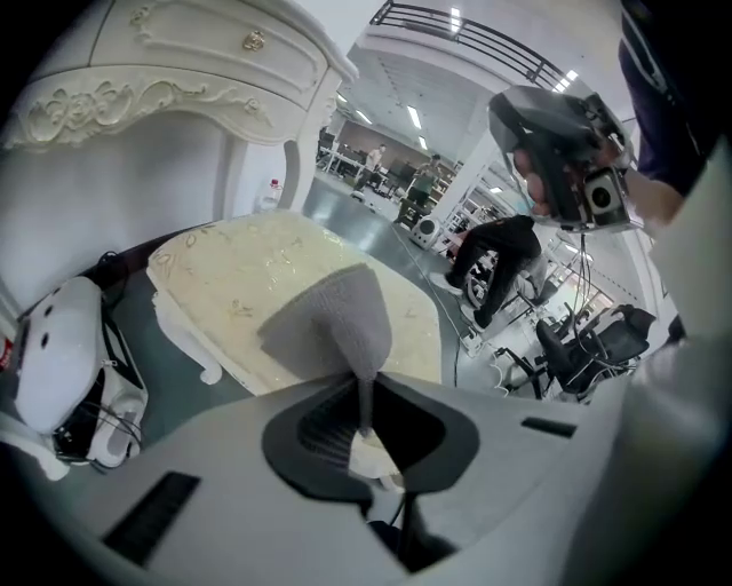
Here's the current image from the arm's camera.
> is the cloth @ (x=326, y=326) closer than 0.2 metres to the camera
(yes/no)
yes
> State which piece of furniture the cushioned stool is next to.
The stool is next to an ornate white table with a drawer.
> What's the depth of the spot at (x=500, y=319) in this frame?
approx. 1.84 metres
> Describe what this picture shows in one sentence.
A gripper holds a grey cloth over a cream patterned stool beside an ornate white table, with people and equipment in a large office or workshop behind.
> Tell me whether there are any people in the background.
Yes, there are.
> Depth estimate for the spot at (x=300, y=187), please.
approx. 0.41 metres
